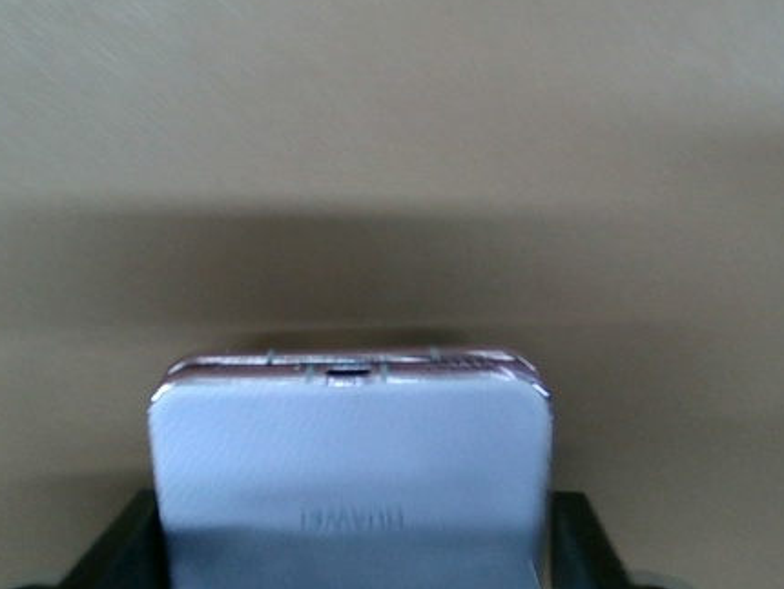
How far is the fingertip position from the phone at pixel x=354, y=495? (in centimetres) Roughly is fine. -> 3
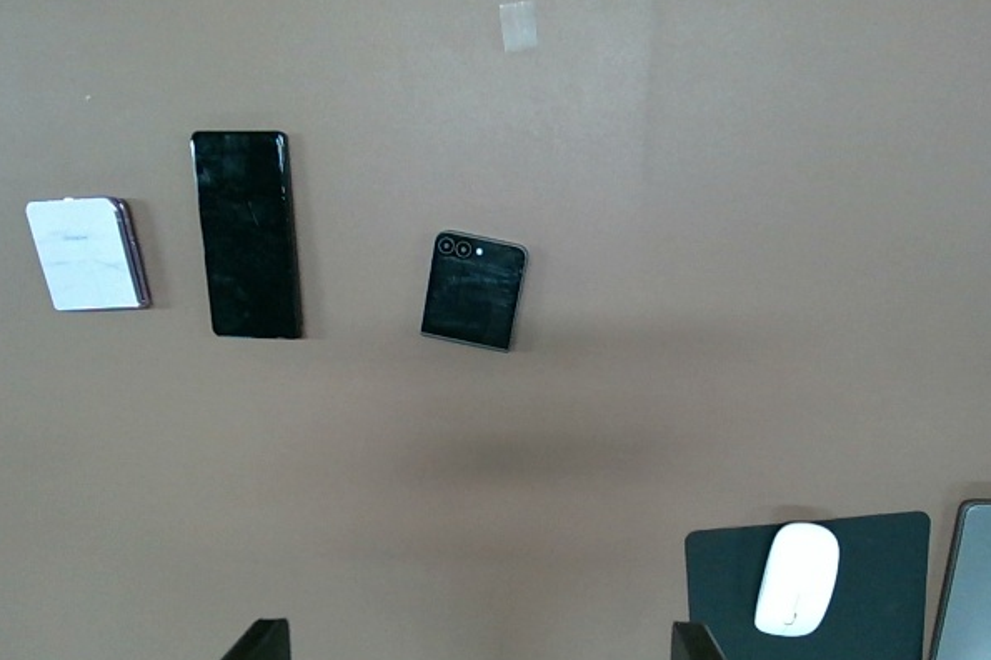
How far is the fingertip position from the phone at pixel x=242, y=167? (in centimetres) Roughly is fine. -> 45
